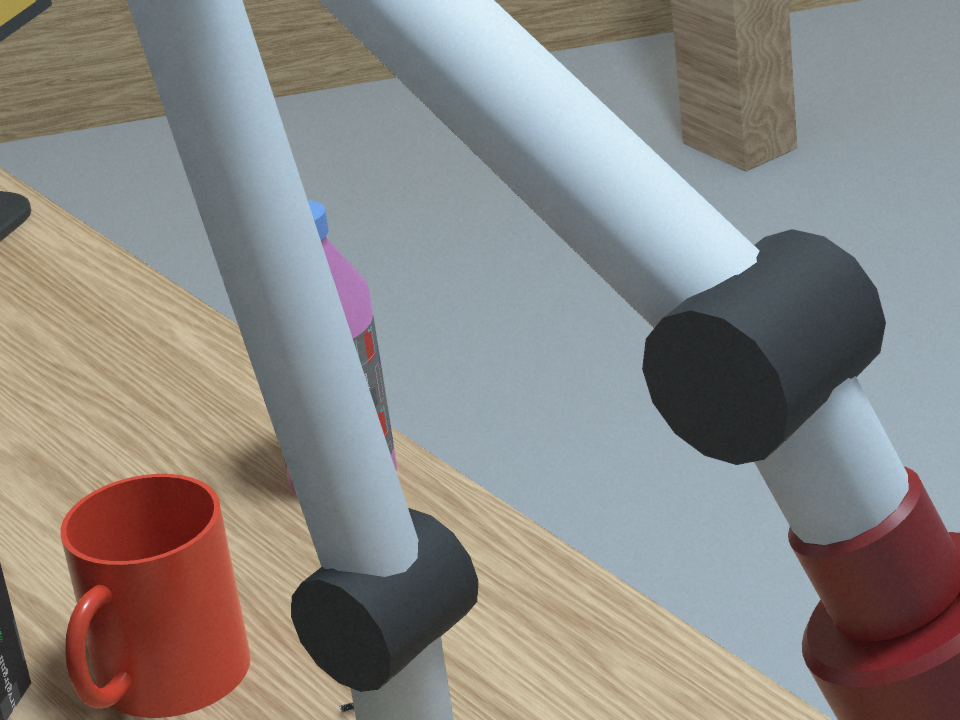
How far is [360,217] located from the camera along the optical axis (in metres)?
3.634

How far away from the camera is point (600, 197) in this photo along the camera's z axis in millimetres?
867

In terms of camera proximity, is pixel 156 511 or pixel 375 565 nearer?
pixel 375 565

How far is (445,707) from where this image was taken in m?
1.158

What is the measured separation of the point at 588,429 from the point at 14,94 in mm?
1345

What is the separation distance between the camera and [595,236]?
2.852 feet

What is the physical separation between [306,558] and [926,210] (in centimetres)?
218.8

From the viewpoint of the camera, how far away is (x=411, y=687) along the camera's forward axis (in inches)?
44.75

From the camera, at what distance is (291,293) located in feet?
3.470

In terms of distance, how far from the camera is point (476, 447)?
3.063m

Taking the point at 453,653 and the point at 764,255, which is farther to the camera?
the point at 453,653

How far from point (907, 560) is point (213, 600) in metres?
0.495

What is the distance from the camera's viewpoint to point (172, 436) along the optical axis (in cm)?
153.4

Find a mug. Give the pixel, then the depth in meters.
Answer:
(156, 605), 1.260 meters

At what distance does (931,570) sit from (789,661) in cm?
177.5

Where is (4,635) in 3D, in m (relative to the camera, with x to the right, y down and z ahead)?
(-0.244, 0.141, 1.300)

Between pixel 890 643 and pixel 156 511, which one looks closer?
pixel 890 643

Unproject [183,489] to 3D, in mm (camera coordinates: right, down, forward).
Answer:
(-154, 67, 1312)
